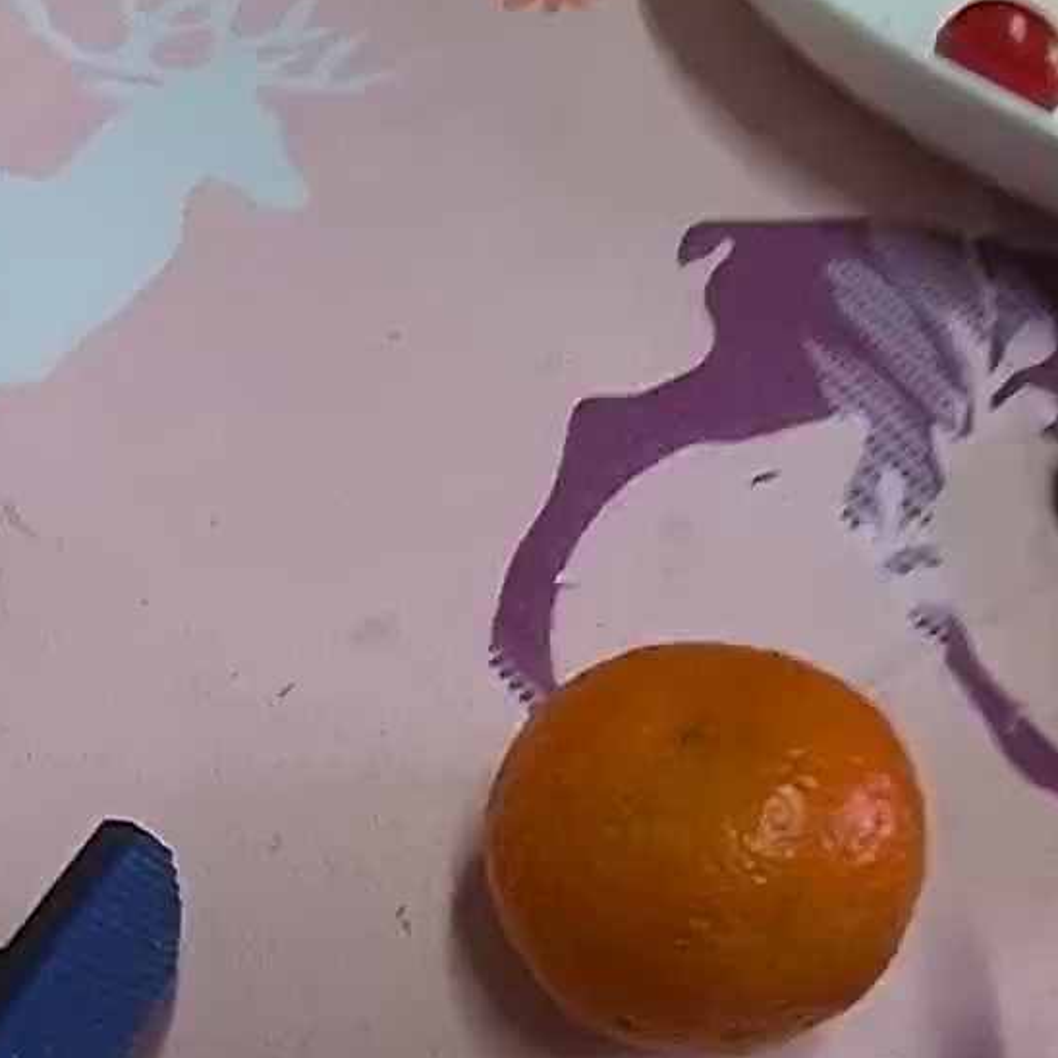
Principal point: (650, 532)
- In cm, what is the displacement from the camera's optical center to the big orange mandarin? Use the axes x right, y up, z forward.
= 0.6, -3.1, 10.6
